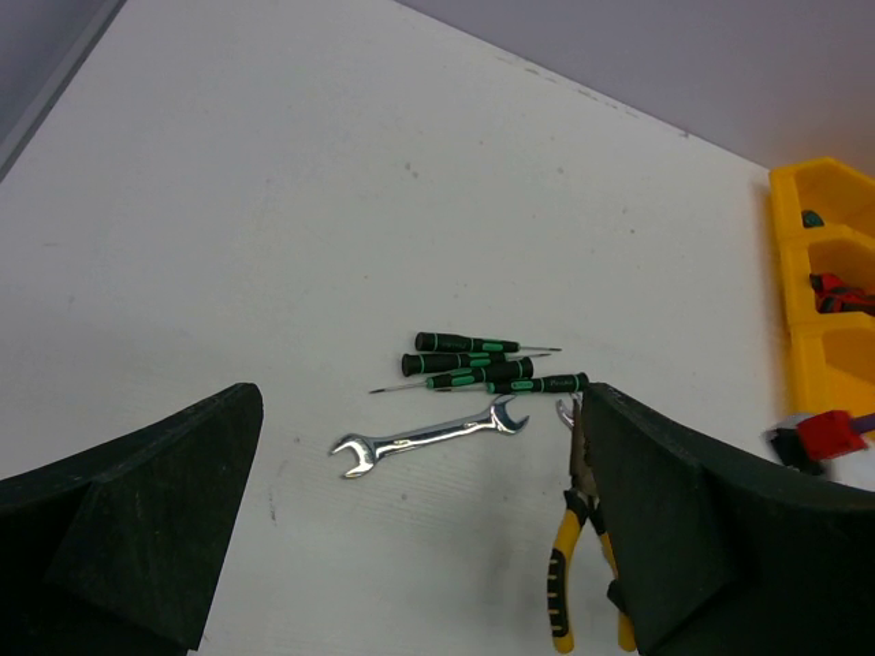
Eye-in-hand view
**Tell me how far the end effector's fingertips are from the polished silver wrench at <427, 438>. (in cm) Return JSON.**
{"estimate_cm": 28.6}

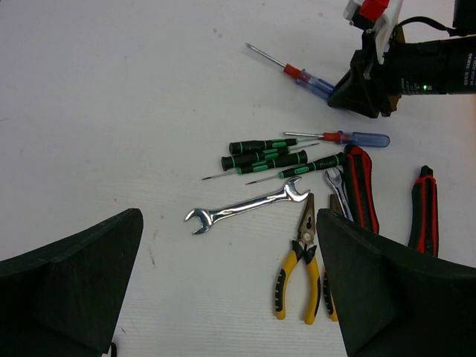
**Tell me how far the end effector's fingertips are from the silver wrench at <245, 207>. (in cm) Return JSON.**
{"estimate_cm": 23.0}

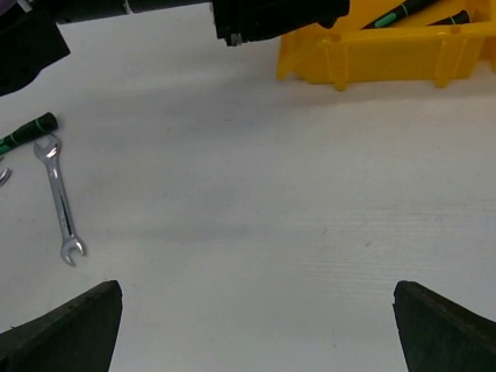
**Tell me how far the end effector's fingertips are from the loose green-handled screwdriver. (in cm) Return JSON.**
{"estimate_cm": 43.7}

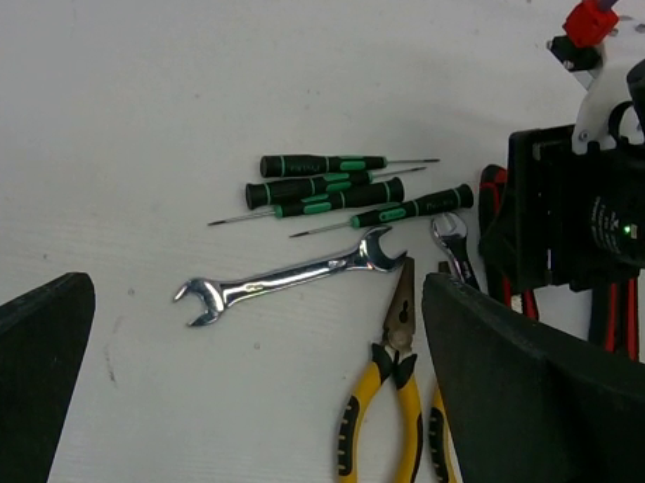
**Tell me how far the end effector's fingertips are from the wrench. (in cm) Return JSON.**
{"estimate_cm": 23.6}

